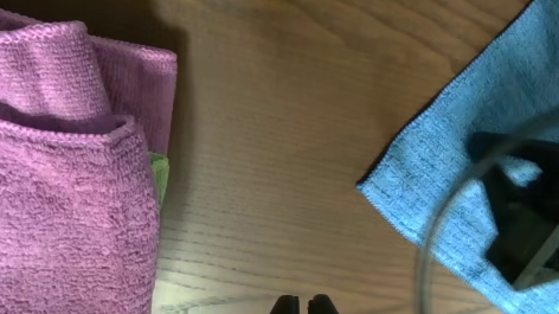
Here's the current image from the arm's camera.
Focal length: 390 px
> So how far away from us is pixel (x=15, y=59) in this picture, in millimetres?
145 mm
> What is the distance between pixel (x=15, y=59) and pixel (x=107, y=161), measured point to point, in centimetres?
4.7 cm
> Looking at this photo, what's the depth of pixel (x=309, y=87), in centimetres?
24.6 cm
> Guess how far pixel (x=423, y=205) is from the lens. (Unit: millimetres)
280 mm
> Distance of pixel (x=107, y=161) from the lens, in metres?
0.154 m
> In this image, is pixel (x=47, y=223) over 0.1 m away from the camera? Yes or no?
Yes
